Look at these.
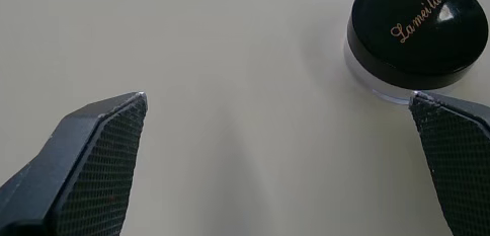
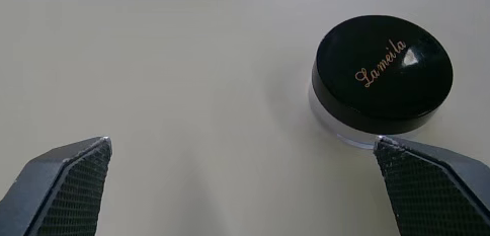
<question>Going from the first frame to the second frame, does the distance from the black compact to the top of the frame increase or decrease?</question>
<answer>increase</answer>
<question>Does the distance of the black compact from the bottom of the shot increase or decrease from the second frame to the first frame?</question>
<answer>increase</answer>
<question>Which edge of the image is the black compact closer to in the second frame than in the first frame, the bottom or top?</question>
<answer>bottom</answer>
